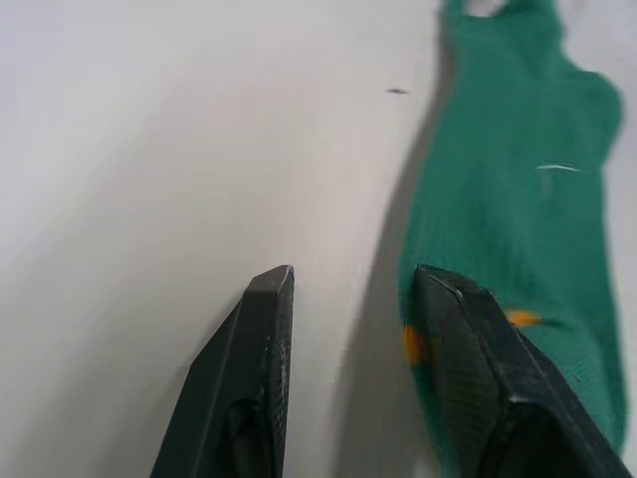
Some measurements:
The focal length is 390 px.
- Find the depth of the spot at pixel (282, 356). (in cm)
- The camera is separated from the spot at pixel (282, 356) by 7.5 centimetres.
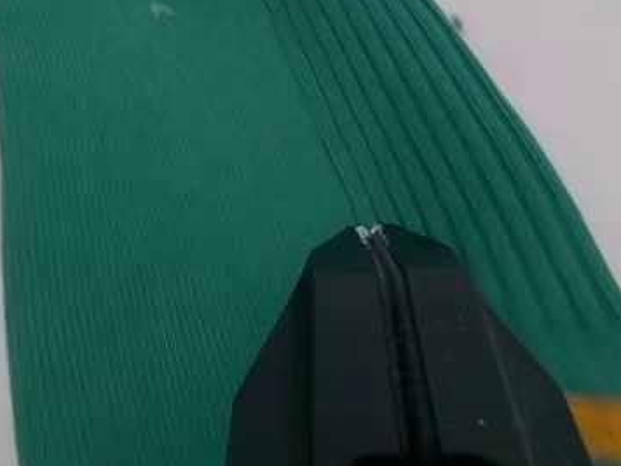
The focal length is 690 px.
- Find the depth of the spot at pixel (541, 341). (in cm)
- The camera is separated from the spot at pixel (541, 341) by 9.3 centimetres.
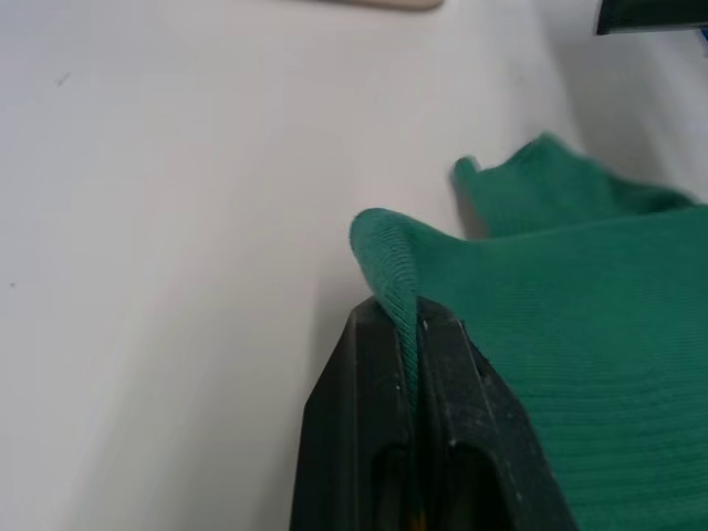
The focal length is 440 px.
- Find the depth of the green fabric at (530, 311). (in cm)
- The camera is separated from the green fabric at (530, 311) by 11.1 centimetres.
